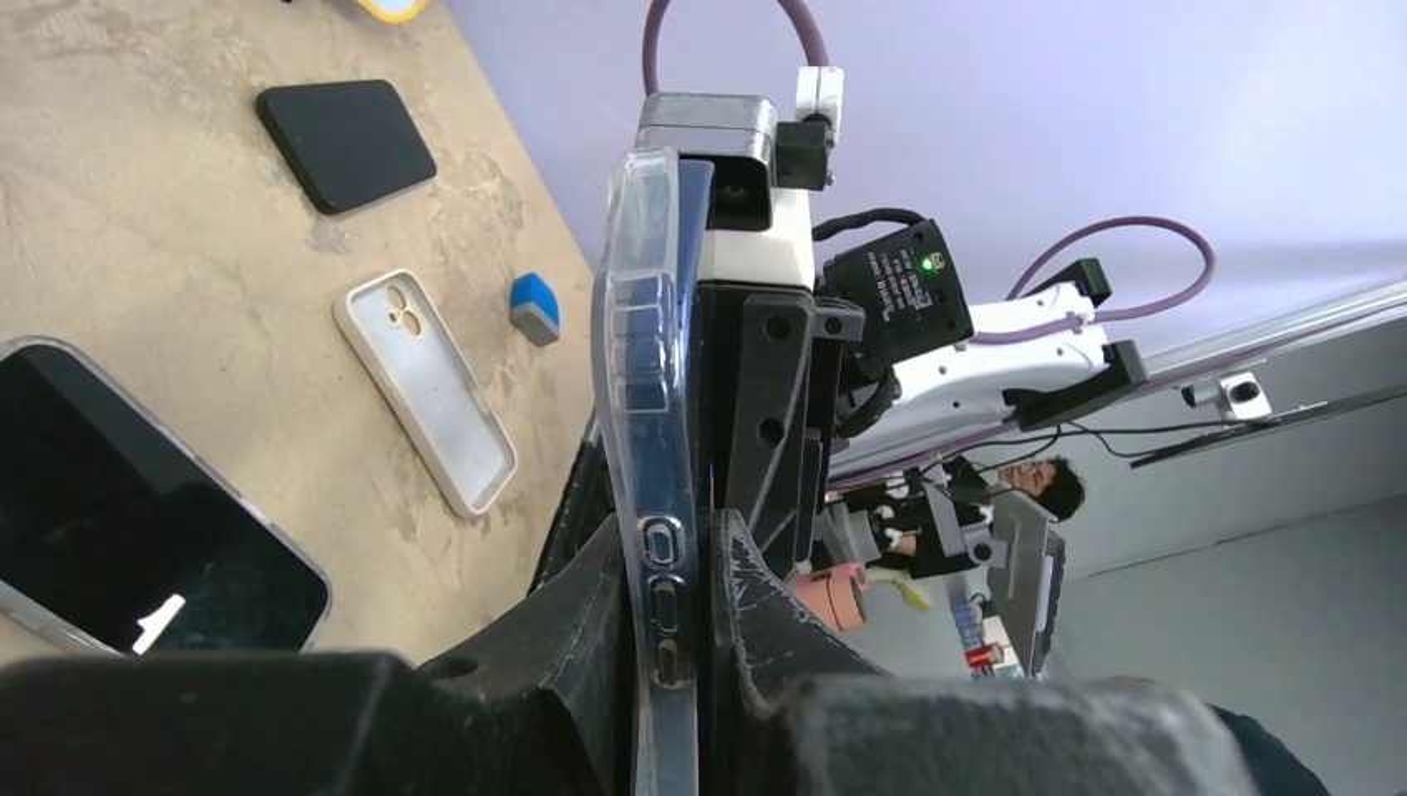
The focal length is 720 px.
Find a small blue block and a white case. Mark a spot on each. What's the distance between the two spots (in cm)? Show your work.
Small blue block: at (535, 315), depth ~ 57.8 cm
White case: at (389, 315), depth ~ 42.6 cm
Offset across the image ~ 5.3 cm
Depth offset = 57.8 - 42.6 = 15.2 cm
Distance = sqrt(offset across the image**2 + depth offset**2) = sqrt(5.3**2 + 15.2**2) = 16.1 cm
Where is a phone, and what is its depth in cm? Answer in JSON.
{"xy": [148, 564], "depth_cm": 24.7}
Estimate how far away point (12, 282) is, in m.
0.245
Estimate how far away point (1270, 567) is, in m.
3.046
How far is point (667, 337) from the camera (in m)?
0.090
